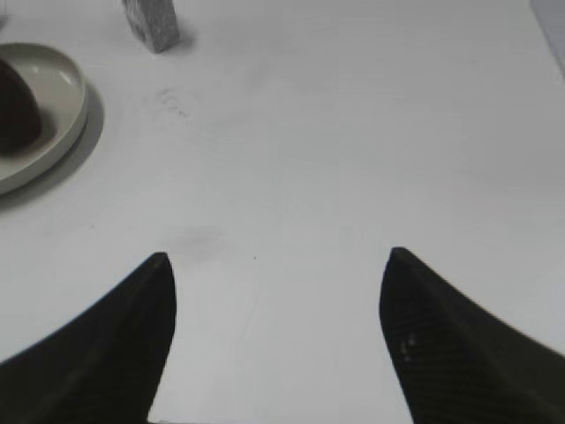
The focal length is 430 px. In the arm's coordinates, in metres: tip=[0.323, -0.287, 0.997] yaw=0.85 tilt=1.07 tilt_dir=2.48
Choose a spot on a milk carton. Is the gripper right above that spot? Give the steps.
Milk carton: at (151, 23)
Spot straight below the gripper: (304, 413)
Gap right in the picture ~ -0.144 m
Gap up in the picture ~ 0.370 m
Picture right, in the arm's axes = (cos(yaw), sin(yaw)) = (cos(0.85), sin(0.85)) = (0.660, 0.751)
Picture up, in the arm's axes = (-sin(yaw), cos(yaw)) = (-0.751, 0.660)
Move = gap right * picture right + gap up * picture up = -0.144 * (0.660, 0.751) + 0.370 * (-0.751, 0.660) = (-0.373, 0.136) m
Goal = tip + move = (0.323, -0.287) + (-0.373, 0.136) = (-0.050, -0.151) m
Length of the move = sqrt((-0.373)**2 + 0.136**2) = 0.397 m
Lined up (within 0.02 m)? 0.397 >= 0.02, so no
